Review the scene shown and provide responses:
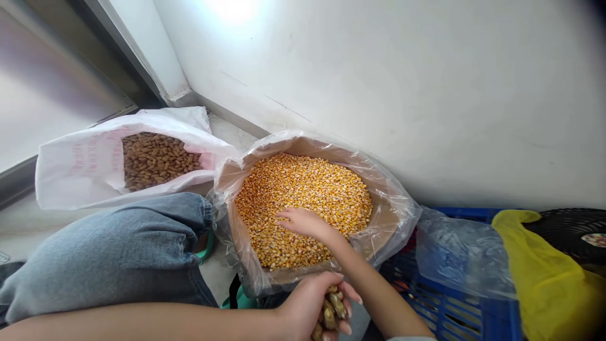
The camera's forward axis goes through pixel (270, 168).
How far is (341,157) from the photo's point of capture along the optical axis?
1.585 ft

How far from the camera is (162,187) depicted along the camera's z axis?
0.404m

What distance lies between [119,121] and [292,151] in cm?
44.1

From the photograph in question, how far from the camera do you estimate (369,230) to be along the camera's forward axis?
39.6cm

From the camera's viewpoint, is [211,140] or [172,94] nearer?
[211,140]

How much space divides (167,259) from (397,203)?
537 mm

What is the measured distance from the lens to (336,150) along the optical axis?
1.463ft

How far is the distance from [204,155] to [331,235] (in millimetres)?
488

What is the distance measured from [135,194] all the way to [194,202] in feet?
0.473

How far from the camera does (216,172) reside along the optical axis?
0.358 m

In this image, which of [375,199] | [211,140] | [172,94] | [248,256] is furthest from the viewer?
[172,94]

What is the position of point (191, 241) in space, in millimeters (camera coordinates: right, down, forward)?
(-144, 176, 272)

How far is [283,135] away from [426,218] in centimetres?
50.6

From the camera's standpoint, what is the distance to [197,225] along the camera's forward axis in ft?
1.178

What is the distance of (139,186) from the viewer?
1.618ft

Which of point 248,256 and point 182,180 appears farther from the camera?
point 182,180

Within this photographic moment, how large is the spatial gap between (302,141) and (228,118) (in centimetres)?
45.9

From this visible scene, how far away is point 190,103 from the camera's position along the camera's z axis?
2.226 ft

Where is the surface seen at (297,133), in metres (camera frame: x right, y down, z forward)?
(0.075, -0.135, 0.418)

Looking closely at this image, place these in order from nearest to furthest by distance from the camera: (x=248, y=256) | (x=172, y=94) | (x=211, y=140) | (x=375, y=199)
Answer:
(x=248, y=256) → (x=211, y=140) → (x=375, y=199) → (x=172, y=94)

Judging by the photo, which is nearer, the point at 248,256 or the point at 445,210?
the point at 248,256

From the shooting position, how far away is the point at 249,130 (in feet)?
2.346

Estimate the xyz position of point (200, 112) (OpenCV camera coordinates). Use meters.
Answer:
(-0.307, -0.332, 0.654)
